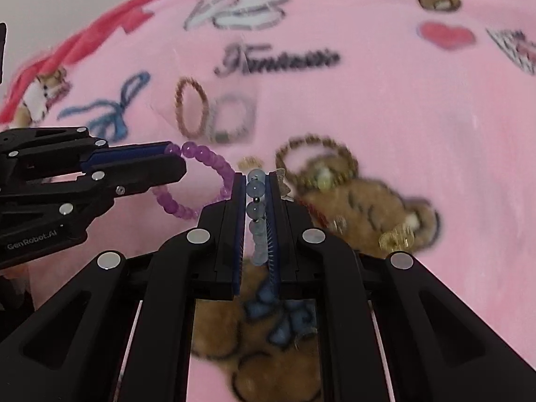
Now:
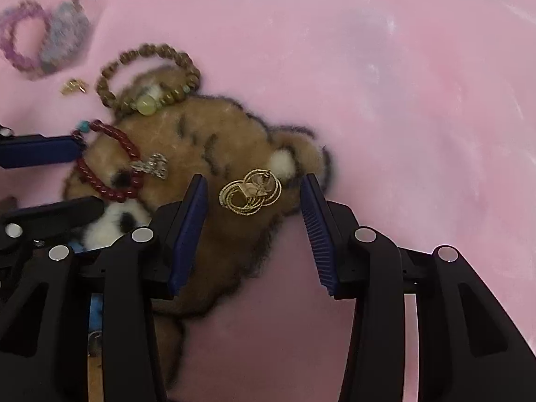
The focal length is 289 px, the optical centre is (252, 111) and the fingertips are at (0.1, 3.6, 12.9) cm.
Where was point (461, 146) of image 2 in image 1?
[513, 206]
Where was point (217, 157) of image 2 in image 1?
[375, 219]
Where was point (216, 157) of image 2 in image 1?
[375, 219]
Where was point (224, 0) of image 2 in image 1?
[361, 99]
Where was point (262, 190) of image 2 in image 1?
[402, 237]
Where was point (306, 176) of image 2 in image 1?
[426, 228]
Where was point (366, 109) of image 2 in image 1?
[460, 185]
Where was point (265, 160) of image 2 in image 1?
[402, 219]
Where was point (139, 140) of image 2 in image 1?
[323, 209]
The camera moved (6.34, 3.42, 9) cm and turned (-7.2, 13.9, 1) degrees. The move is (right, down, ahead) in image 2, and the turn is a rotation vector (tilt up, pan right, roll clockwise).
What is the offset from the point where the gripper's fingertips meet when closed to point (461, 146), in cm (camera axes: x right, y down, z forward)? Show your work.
Same point in image 1: (513, 206)
Lens distortion: too large to triangulate
Depth ≈ 11.9 cm
Right of the camera ≈ 10.8 cm
Down from the camera ≈ 1.8 cm
Offset = (right, down, depth) - fingertips = (10.8, 1.8, 11.9) - (0.1, 3.6, 12.9) = (10.7, -1.8, -1.0) cm
Is that point where the fingertips would close? no
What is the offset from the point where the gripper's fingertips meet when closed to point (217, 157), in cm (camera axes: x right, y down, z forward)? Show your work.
Same point in image 1: (375, 219)
Lens distortion: too large to triangulate
Depth ≈ 13.9 cm
Right of the camera = (x - centre x) * depth / focal length = (217 - 252) * 13.9 / 289 = -1.7 cm
Down from the camera = (y - centre y) * depth / focal length = (157 - 111) * 13.9 / 289 = 2.2 cm
Offset = (right, down, depth) - fingertips = (-1.7, 2.2, 13.9) - (0.1, 3.6, 12.9) = (-1.8, -1.4, 1.0) cm
Is that point where the fingertips would close? maybe
